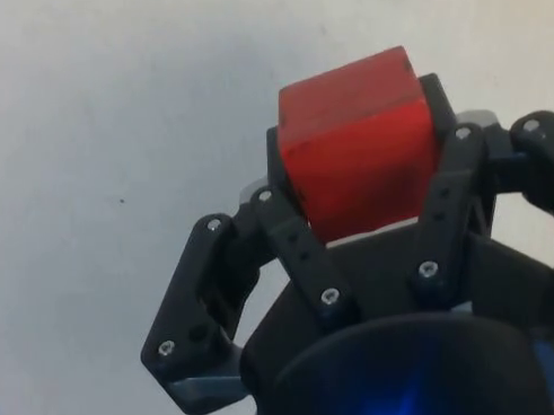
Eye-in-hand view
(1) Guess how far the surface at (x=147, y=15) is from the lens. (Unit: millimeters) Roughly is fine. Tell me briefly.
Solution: The surface at (x=147, y=15) sits about 374 mm away.
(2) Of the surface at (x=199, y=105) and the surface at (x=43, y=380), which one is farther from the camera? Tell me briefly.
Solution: The surface at (x=43, y=380) is further.
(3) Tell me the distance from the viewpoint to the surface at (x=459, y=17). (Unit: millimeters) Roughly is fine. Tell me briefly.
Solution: It's about 377 mm away.
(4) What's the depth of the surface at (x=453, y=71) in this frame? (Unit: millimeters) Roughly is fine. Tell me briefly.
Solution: 394 mm, roughly.
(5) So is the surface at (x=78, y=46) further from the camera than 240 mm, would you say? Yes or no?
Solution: yes
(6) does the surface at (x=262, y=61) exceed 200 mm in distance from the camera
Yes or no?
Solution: yes
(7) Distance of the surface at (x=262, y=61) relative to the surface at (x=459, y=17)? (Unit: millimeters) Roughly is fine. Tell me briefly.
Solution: I get 110 mm.
